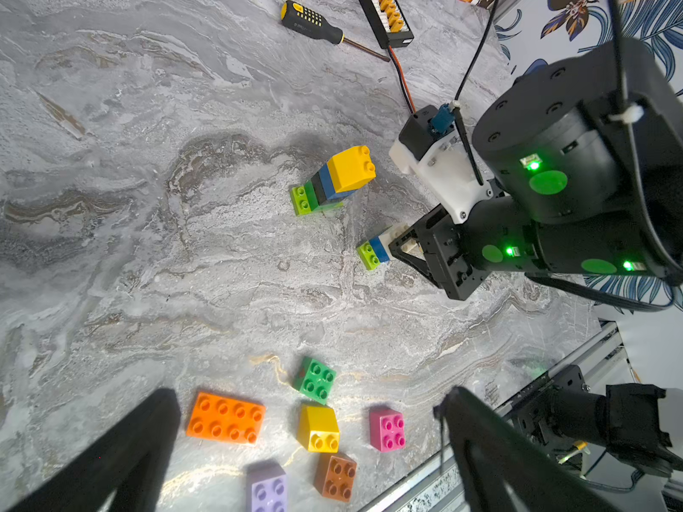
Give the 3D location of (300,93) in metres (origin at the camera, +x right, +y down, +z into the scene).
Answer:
(-0.055, -0.202, 0.366)

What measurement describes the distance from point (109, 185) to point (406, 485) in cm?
42.6

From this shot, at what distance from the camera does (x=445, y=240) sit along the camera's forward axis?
0.271 meters

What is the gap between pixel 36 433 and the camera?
0.631ft

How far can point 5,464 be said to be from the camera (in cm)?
18.2

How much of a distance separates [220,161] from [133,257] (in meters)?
0.125

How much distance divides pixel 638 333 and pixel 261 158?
0.812m

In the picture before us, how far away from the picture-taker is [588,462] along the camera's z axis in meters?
0.466

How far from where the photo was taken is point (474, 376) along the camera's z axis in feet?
1.414

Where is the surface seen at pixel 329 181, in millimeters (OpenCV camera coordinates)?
(-14, -73, 291)

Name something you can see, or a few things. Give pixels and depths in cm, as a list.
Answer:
- small yellow brick (318, 427): 27.7 cm
- lilac brick (268, 490): 25.1 cm
- pink brick (386, 428): 32.0 cm
- brown-orange brick (337, 477): 28.6 cm

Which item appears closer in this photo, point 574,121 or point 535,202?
point 574,121

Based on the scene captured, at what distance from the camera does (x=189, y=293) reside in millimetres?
259

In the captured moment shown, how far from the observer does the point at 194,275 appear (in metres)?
0.264

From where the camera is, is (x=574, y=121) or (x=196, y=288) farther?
(x=196, y=288)

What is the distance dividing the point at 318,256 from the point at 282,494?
214 millimetres

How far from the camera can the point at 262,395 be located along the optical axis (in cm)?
27.9

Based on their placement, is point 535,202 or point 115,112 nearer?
point 535,202
